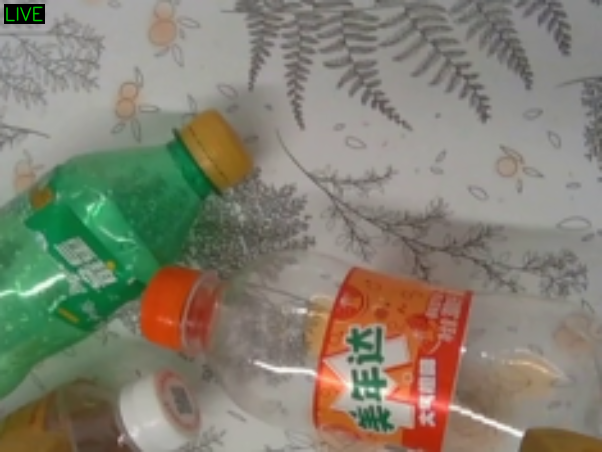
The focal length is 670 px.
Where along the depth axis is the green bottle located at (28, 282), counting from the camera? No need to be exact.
Approx. 0.24 m
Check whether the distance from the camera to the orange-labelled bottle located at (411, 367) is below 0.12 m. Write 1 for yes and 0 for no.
0
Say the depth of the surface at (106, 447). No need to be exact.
Approx. 0.25 m
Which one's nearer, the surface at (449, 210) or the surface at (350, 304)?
The surface at (350, 304)
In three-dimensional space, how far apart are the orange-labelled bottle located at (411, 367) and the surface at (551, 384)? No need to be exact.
Approx. 0.07 m
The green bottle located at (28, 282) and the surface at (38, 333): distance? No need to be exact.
Approx. 0.02 m
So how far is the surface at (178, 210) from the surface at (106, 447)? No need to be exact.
Approx. 0.09 m
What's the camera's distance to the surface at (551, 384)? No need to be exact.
Approx. 0.24 m
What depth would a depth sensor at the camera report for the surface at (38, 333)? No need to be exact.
Approx. 0.25 m
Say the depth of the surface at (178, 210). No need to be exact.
Approx. 0.25 m
